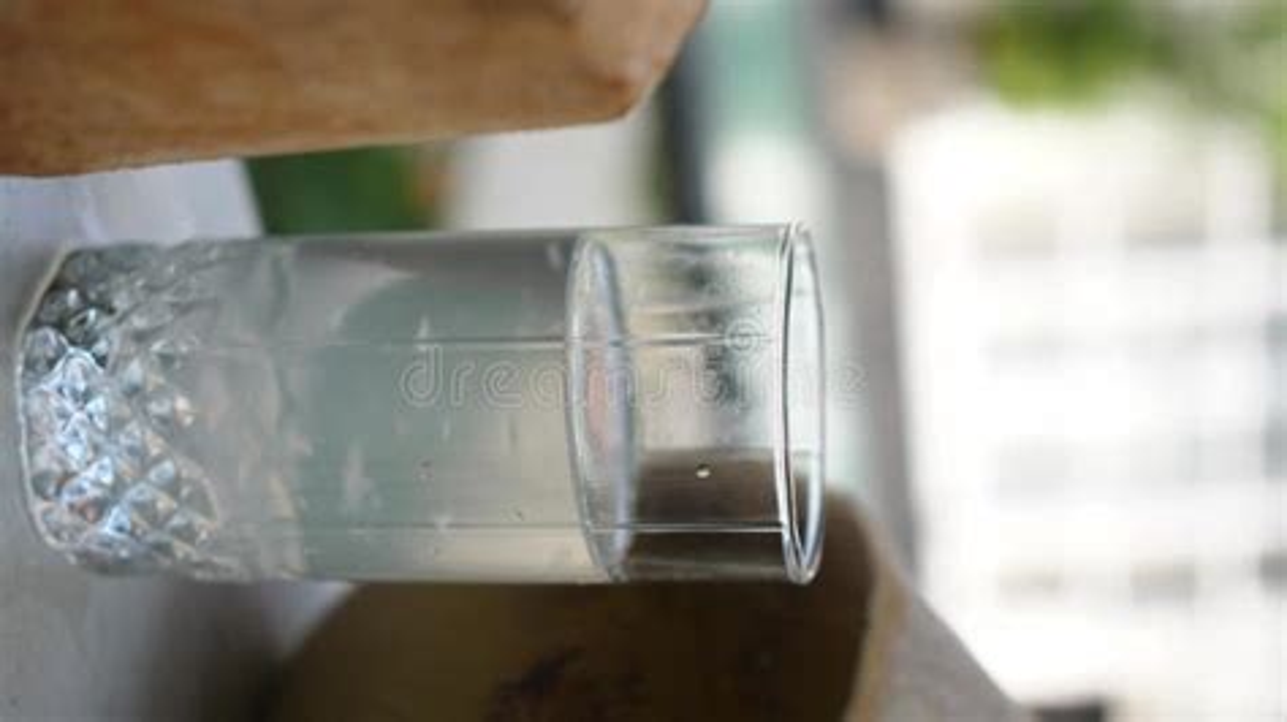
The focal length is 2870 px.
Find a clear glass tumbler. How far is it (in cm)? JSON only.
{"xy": [433, 405], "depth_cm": 50.8}
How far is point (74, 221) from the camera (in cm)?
53.6
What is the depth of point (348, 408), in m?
0.510
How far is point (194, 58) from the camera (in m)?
0.463
